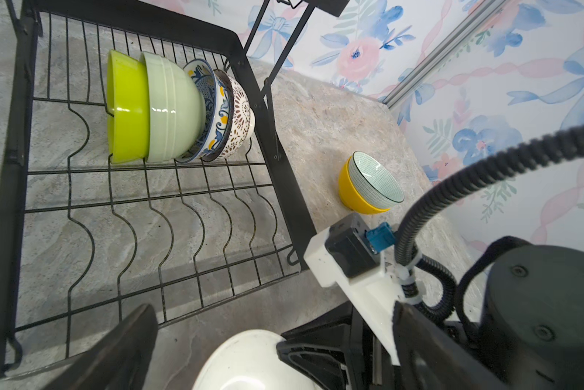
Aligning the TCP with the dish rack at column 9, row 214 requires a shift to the left.
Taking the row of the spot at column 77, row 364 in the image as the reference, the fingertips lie above it.
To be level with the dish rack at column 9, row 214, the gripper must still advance 9.1 centimetres.
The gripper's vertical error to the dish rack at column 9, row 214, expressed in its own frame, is 2.3 centimetres down.
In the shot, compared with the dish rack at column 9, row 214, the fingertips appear lower.
